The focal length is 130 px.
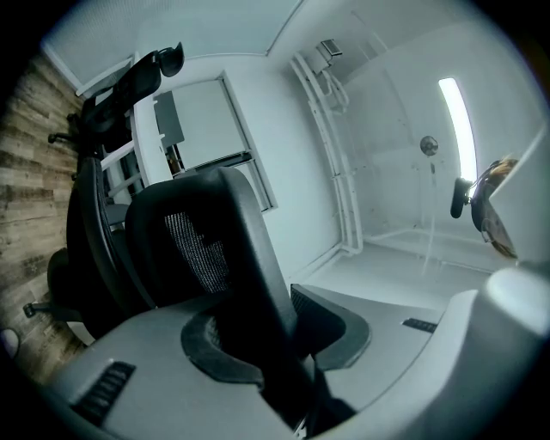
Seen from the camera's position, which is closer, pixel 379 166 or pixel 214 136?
pixel 214 136

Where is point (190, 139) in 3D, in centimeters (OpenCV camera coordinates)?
(-101.7, -99.3, 125.8)

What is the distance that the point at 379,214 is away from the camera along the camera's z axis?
210.2 cm

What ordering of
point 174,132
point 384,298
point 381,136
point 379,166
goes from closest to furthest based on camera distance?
point 174,132 → point 384,298 → point 381,136 → point 379,166

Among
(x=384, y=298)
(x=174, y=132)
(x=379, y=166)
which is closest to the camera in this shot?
(x=174, y=132)

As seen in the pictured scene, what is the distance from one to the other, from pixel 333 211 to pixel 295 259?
3.438ft

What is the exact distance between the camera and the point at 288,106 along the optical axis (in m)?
1.598

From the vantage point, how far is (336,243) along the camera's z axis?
2258 mm

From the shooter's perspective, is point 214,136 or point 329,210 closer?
point 214,136

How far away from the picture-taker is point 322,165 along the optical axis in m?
1.963

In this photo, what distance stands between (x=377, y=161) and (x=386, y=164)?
5.98 inches

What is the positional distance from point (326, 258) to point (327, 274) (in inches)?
11.15

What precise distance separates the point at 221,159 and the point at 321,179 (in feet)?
4.968

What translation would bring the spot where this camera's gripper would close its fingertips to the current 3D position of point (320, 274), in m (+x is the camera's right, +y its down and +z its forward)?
(0.790, 0.861, 1.976)

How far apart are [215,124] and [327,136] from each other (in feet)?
5.082

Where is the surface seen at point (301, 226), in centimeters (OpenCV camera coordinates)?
(38.8, 7.0, 187.6)

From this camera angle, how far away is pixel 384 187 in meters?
1.844

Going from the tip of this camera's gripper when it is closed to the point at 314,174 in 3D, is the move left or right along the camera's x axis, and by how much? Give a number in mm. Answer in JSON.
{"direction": "right", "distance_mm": 600}

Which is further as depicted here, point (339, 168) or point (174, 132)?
point (339, 168)

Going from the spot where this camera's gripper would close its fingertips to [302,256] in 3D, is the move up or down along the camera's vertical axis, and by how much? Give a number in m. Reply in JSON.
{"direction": "down", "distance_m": 0.485}

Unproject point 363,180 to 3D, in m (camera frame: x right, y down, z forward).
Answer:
(1.663, -0.778, 2.090)

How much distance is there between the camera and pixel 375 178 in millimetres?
1900

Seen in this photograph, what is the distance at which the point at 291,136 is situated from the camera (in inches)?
65.83

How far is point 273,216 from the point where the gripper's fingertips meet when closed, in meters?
1.568

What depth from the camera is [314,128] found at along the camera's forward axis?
1839 millimetres

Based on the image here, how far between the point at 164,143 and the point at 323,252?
2667mm

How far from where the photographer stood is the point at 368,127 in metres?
1.580
